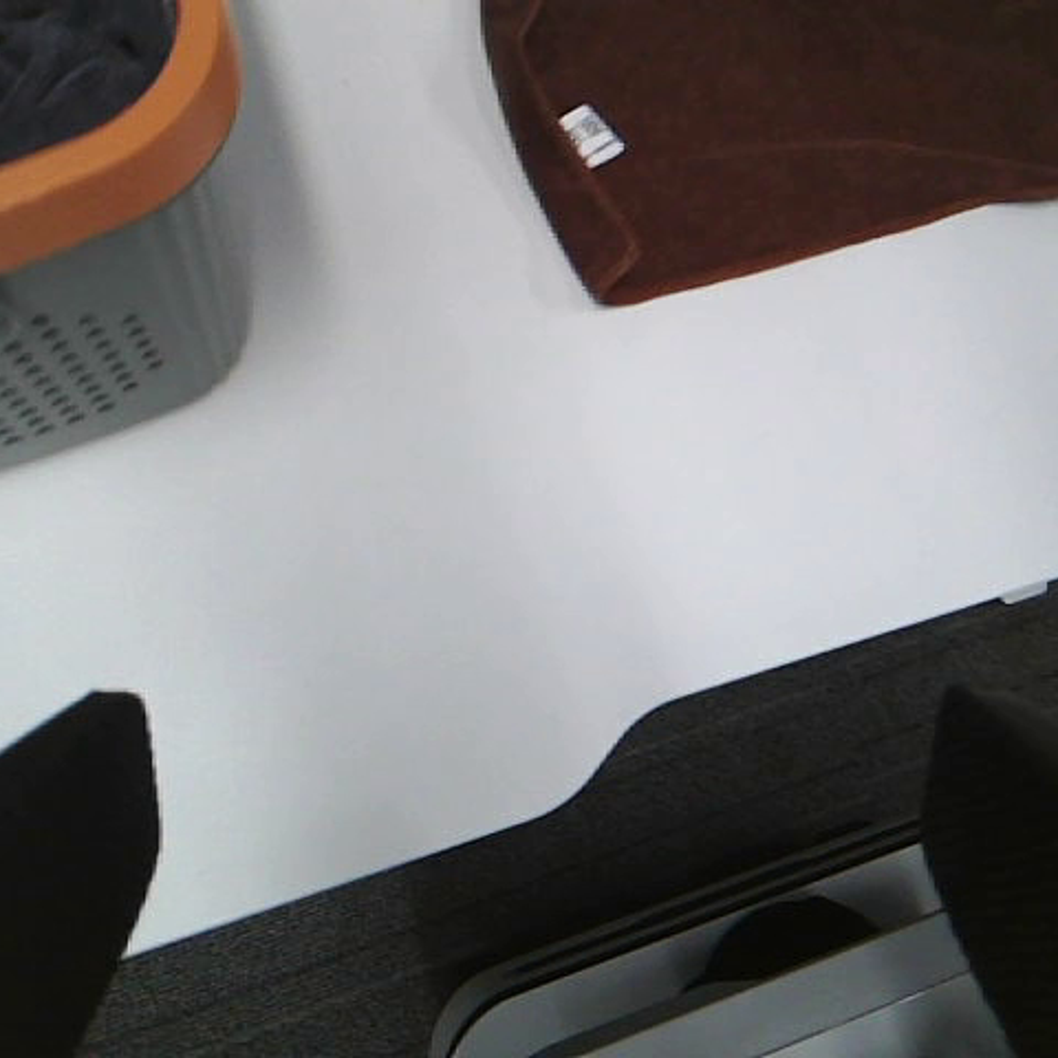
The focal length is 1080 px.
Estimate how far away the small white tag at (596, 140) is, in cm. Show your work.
Actual span ~ 2.7 cm
Edge pixels: (576, 109), (608, 159)
Span in pixels = sqrt((608 - 576)**2 + (159 - 109)**2) = 59 px
Depth = focal length * actual span / span in pixels = 1080 * 2.7 / 59 = 49.4 cm
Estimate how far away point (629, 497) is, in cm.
43.6
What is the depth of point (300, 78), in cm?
46.4
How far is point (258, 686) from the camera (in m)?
0.394
